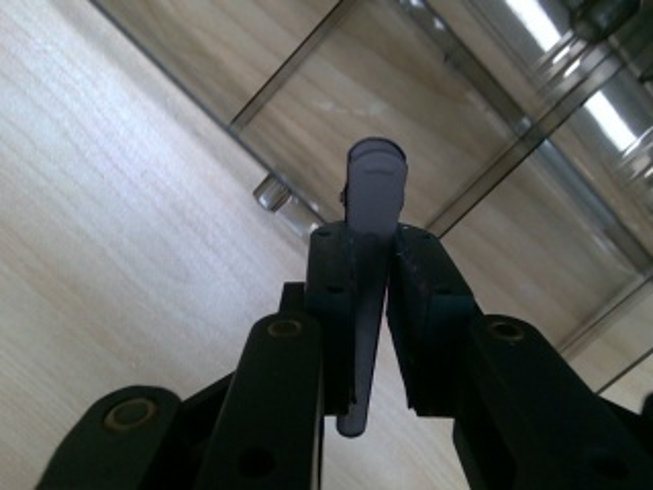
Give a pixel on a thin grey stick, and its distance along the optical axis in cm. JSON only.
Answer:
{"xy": [370, 266], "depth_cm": 9.7}

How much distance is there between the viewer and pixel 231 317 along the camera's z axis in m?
0.169

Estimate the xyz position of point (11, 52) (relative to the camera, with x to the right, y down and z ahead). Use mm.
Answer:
(-105, -65, 149)

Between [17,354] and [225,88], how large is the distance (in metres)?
0.129

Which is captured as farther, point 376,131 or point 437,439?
point 437,439

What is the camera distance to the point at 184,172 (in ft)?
0.516

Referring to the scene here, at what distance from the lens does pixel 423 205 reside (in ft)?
0.520

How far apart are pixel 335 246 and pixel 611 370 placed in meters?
0.146

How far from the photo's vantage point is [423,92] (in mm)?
150

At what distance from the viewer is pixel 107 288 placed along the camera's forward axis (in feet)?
0.547

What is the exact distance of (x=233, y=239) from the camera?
16.2 cm

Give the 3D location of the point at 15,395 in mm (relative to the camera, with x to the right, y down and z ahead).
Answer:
(-122, 59, 175)

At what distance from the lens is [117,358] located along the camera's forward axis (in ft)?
0.566

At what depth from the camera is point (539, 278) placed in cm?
16.4

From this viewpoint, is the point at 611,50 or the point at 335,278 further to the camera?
the point at 611,50

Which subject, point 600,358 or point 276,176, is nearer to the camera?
point 276,176

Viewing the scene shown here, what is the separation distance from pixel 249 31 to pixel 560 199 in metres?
0.122

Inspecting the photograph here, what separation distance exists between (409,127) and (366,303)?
0.078m
